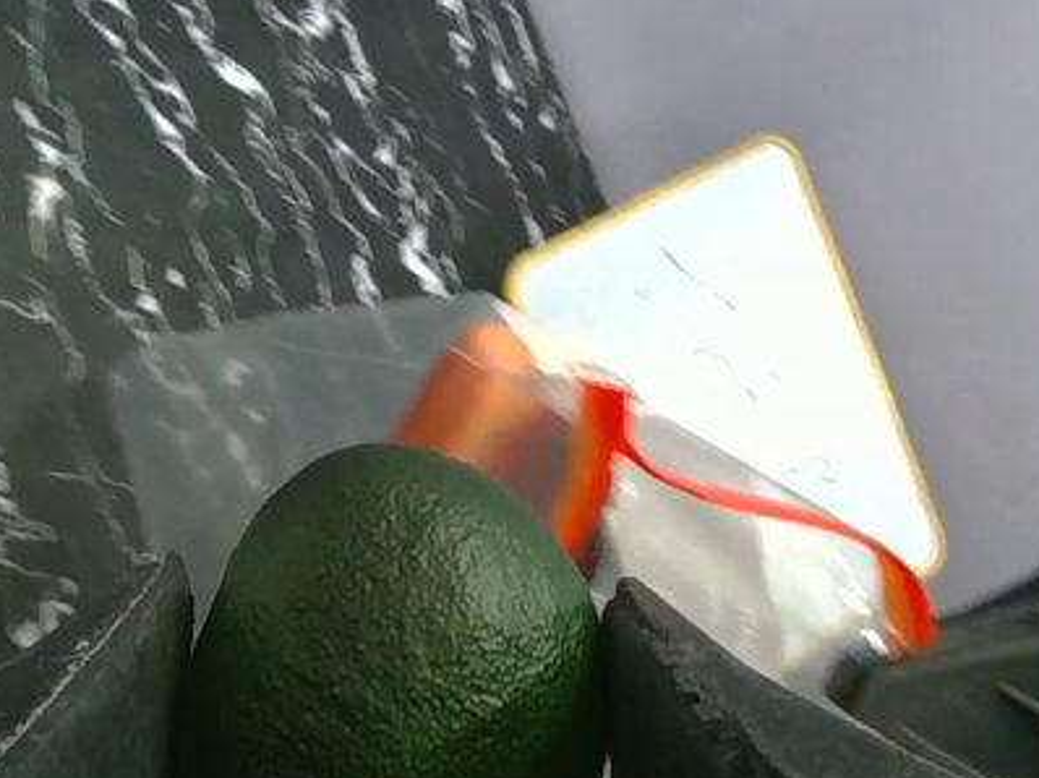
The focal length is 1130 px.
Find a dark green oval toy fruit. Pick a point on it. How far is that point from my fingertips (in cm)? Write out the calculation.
Where the fingertips would meet: at (390, 592), depth: about 14.9 cm
Dark green oval toy fruit: at (390, 685), depth: about 11.8 cm
Forward = object depth - fingertip depth = 11.8 - 14.9 = -3.1 cm
Right of the fingertips: about 0.0 cm
Down from the fingertips: about 0.6 cm
Distance = sqrt(forward^2 + right^2 + down^2) = sqrt((-3.1)^2 + 0.0^2 + 0.6^2) = 3.2 cm
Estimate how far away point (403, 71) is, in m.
0.646
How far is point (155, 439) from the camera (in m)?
0.453
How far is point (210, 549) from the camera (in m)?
0.462
